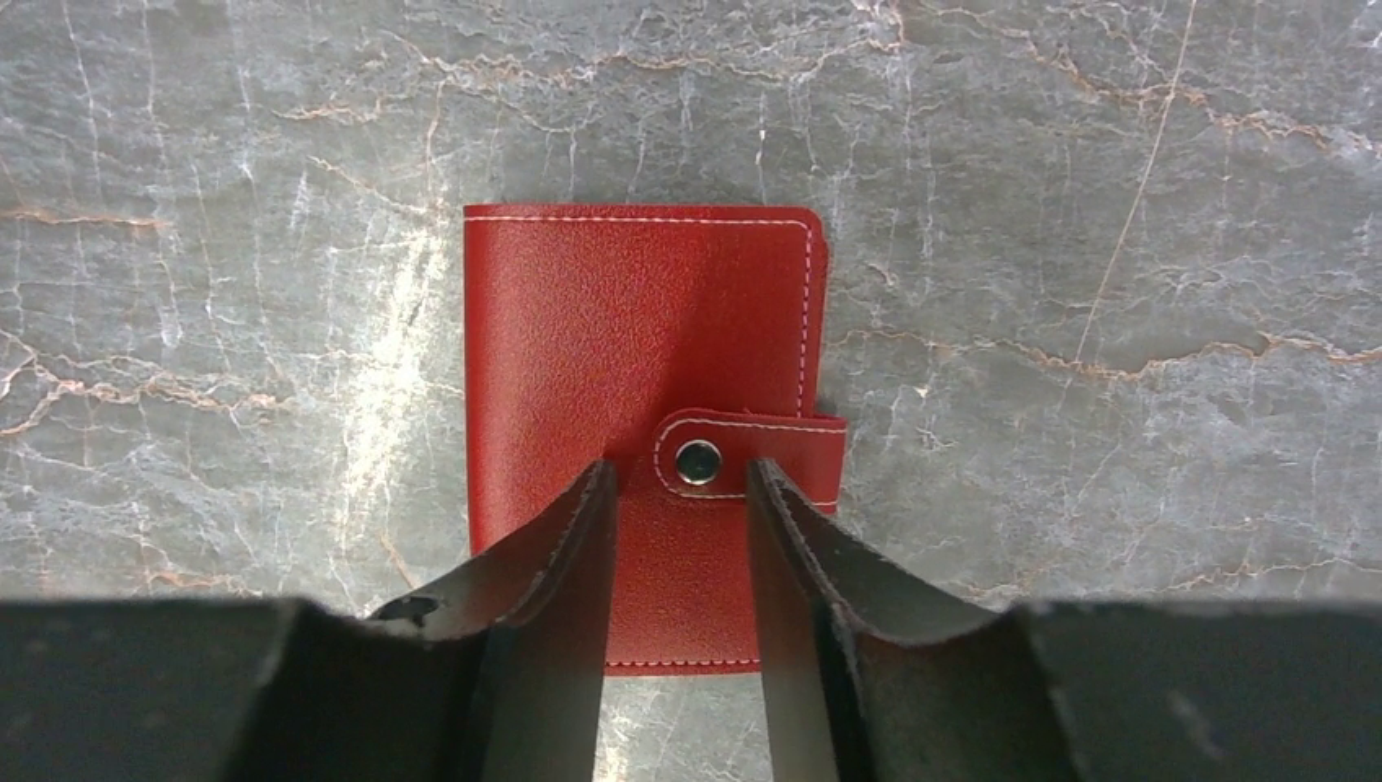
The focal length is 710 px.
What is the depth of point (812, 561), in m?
0.089
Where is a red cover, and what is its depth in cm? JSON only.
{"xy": [646, 308], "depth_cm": 14.5}
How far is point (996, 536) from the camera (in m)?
0.174
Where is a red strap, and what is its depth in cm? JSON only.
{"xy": [794, 440], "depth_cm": 15.0}
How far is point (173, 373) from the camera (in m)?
0.159
